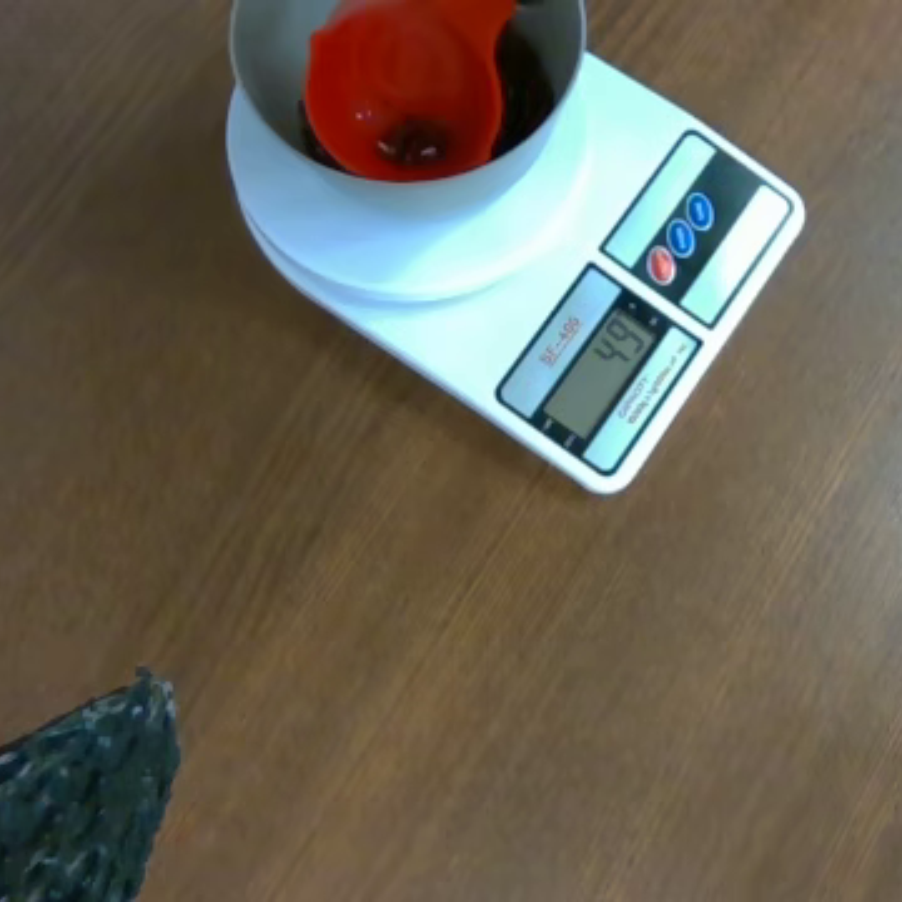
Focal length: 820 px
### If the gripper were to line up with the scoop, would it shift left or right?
Left

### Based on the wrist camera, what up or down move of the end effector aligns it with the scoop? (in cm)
Up 6.4 cm

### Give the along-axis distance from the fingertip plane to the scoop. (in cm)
Roughly 20.2 cm

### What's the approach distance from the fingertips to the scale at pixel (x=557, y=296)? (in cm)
Roughly 24.4 cm

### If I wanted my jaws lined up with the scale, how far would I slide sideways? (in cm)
Left 0.4 cm

